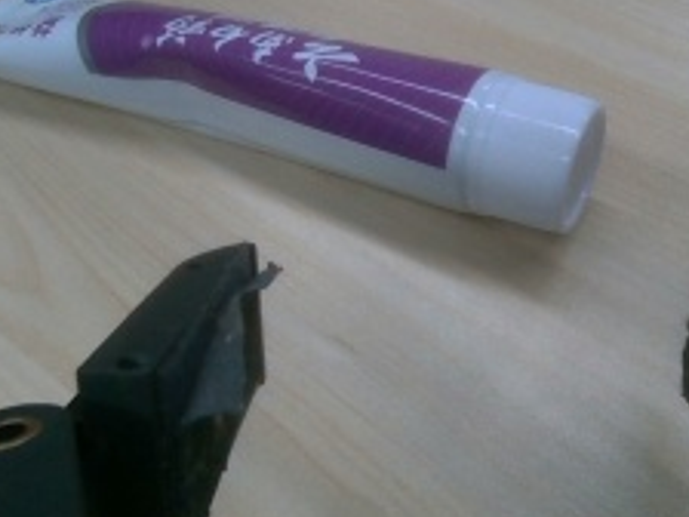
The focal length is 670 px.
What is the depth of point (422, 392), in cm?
13.5
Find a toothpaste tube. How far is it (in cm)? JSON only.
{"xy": [472, 140], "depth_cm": 12.6}
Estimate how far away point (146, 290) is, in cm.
15.8
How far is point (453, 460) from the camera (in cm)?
12.8
